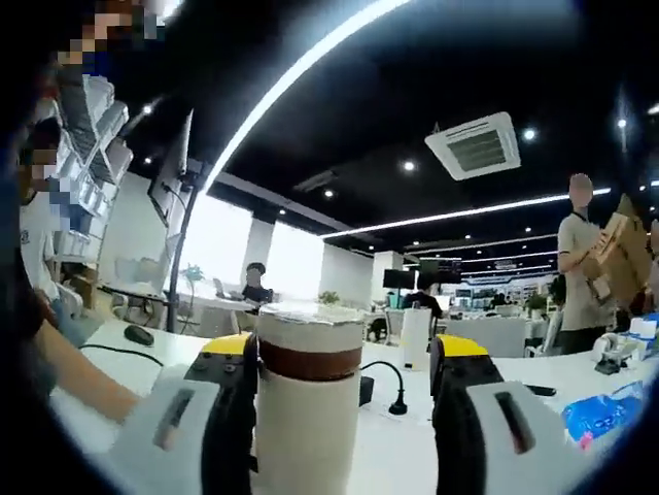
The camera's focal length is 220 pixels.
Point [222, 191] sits 4.09 metres from the camera.
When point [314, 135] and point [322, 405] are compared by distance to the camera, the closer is point [322, 405].
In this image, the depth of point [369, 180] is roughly 3.46 metres.
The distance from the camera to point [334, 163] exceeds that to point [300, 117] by 0.84 metres.
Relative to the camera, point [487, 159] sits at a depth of 2.01 metres.
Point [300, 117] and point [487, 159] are 2.29 metres apart.
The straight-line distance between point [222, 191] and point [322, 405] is 4.87 metres.
